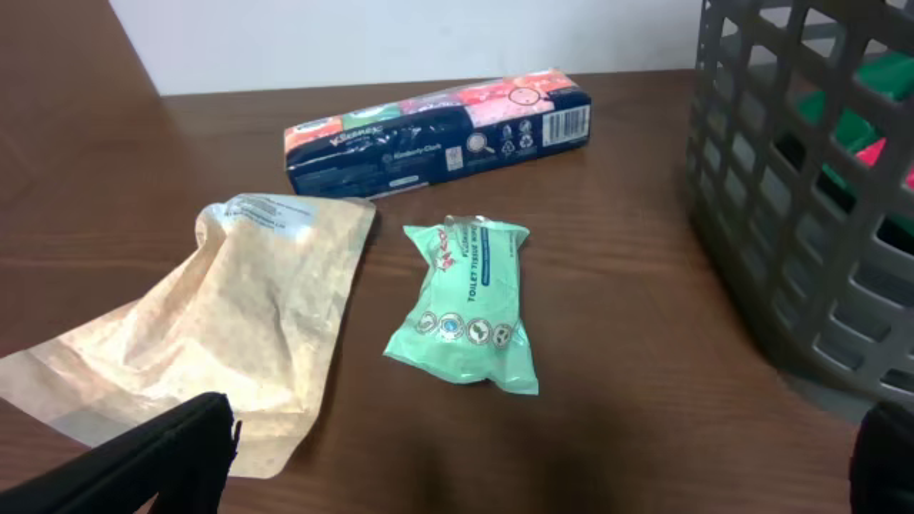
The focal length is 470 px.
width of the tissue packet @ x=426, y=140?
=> Roughly 7.7 centimeters
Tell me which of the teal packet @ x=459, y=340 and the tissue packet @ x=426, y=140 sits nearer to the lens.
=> The teal packet
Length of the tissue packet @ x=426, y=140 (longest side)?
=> Roughly 26.6 centimeters
